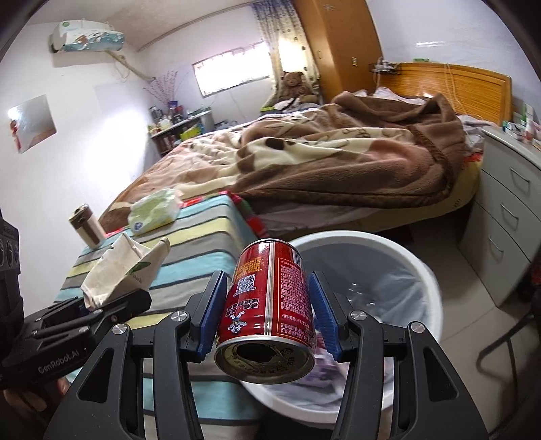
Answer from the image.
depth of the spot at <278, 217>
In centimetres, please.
55.0 centimetres
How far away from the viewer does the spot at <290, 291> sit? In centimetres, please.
10.1 centimetres
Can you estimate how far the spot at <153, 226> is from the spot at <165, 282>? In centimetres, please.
20.0 centimetres
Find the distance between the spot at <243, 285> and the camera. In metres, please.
0.105 metres
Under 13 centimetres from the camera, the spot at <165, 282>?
no
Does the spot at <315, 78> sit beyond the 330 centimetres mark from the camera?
no
